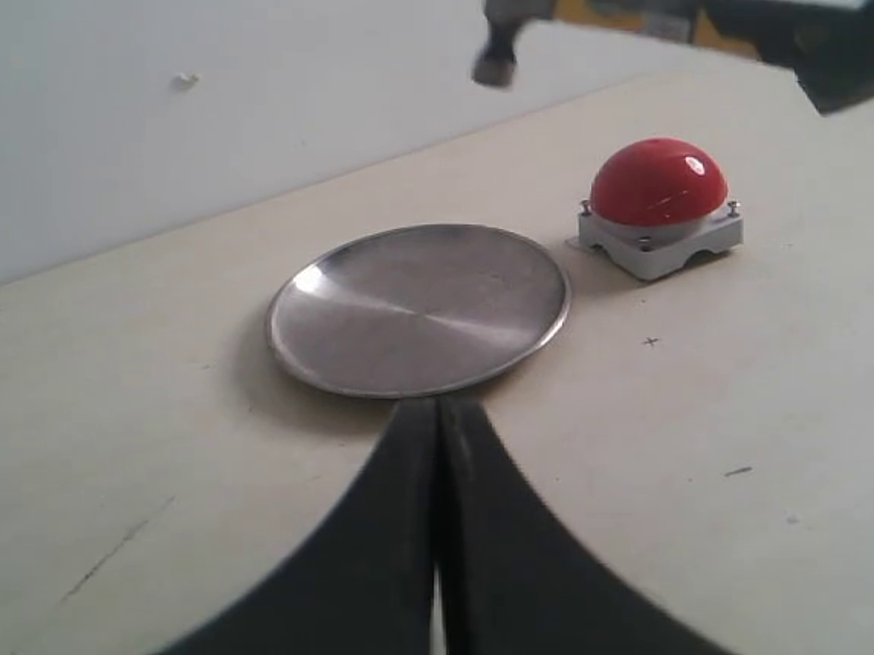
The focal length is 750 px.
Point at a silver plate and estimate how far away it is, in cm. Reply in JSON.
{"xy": [424, 310], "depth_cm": 51.7}
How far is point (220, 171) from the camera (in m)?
0.700
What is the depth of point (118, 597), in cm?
35.0
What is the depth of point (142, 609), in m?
0.342
